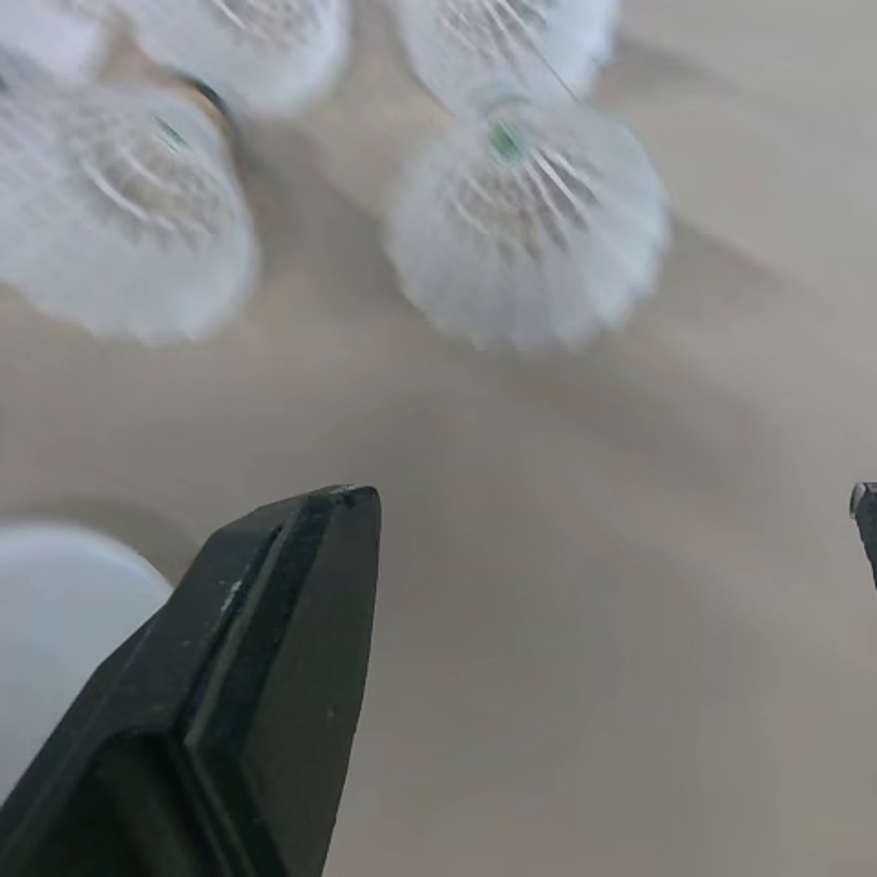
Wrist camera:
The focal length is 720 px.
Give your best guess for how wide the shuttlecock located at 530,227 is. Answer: 7.0 cm or so.
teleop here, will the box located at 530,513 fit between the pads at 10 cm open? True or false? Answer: I can't see the box here.
